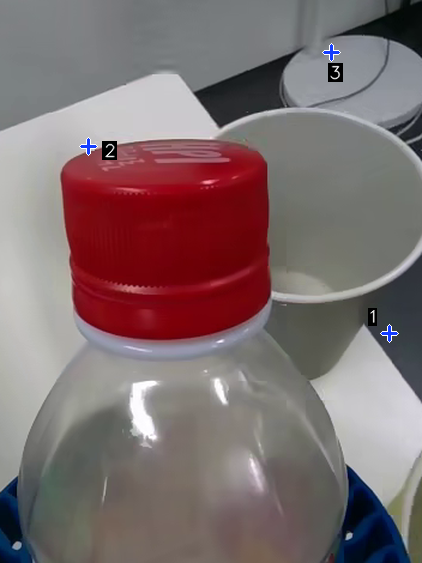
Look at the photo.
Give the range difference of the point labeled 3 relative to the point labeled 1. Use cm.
73
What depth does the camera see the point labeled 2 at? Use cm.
79
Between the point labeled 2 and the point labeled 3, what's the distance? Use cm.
167
